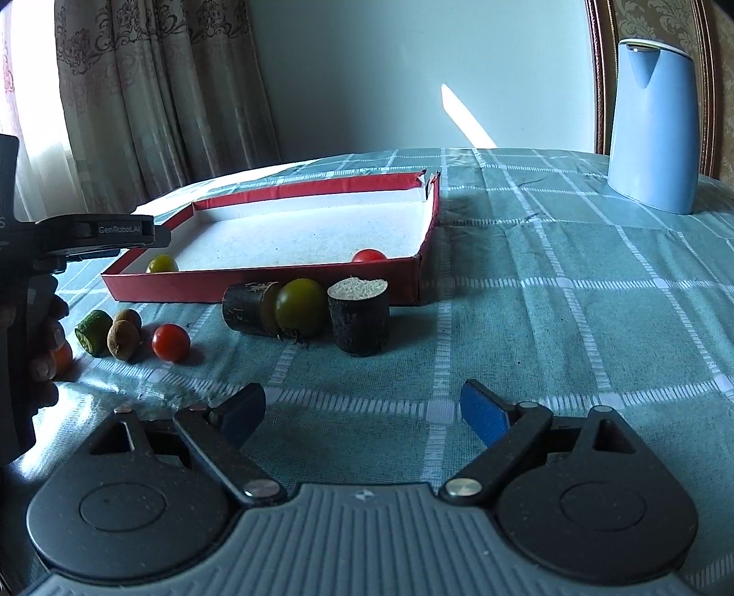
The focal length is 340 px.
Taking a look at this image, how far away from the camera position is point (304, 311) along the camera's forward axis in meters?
0.202

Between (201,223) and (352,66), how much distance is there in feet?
3.121

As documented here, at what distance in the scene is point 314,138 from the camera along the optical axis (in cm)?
124.4

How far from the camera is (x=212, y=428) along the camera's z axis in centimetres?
7.7

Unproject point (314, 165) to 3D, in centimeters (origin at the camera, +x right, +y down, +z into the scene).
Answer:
(-9.4, -27.1, 62.0)

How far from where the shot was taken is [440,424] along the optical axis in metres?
0.146

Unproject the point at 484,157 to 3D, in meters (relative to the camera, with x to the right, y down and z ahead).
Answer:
(0.208, -0.257, 0.527)

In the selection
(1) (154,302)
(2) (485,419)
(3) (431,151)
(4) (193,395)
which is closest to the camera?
(2) (485,419)

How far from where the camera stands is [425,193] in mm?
357

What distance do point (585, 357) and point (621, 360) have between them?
24mm

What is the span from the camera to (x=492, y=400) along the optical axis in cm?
10.5

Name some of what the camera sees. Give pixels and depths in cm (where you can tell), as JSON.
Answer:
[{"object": "blue kettle", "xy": [651, 129]}, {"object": "green tomato", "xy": [161, 265], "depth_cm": 28.0}, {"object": "checked teal tablecloth", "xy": [573, 294], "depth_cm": 20.4}, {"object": "box", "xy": [222, 285]}, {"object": "orange fruit", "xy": [63, 358]}, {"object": "red tomato", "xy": [368, 255]}]

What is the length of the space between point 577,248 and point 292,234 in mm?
274

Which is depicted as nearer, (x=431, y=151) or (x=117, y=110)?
(x=431, y=151)

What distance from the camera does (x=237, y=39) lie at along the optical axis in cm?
100.5

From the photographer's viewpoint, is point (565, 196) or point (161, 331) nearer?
point (161, 331)

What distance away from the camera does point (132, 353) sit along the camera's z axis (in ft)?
0.711

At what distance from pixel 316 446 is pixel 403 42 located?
1.195m
